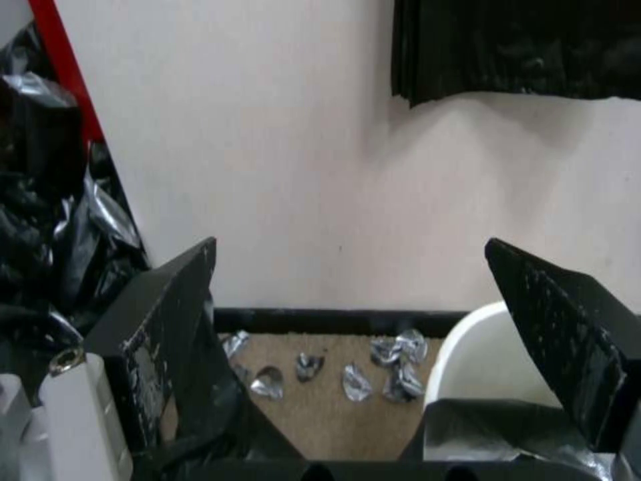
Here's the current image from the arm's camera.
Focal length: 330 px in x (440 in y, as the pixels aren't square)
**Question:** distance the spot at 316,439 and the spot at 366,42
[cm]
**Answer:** Just about 46.2 cm.

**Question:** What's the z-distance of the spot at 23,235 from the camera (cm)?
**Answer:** It's 56.0 cm away.

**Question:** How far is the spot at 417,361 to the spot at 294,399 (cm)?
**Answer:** They're about 23.8 cm apart.

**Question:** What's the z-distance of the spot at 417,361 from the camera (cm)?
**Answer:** That's 62.3 cm.

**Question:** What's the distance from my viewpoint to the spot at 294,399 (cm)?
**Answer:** I'd estimate 59.3 cm.

